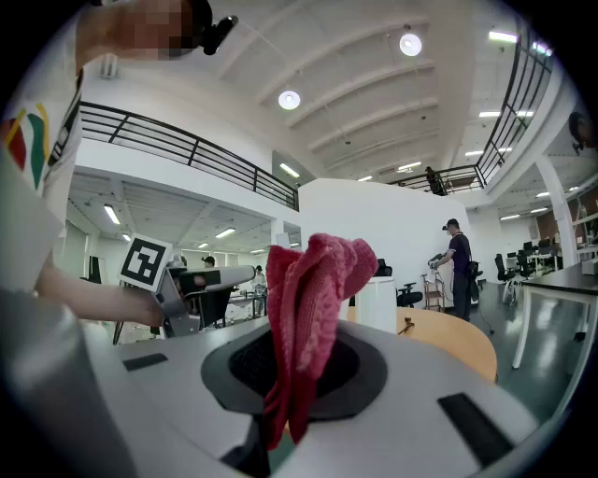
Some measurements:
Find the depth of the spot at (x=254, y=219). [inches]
139.7 in
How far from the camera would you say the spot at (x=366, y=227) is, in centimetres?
280.3 cm
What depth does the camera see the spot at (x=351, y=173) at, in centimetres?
637.2 cm
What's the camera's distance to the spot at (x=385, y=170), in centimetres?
560.3 cm
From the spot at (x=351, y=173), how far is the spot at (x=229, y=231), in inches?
243.5 in
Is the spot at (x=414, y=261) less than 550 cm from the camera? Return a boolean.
true
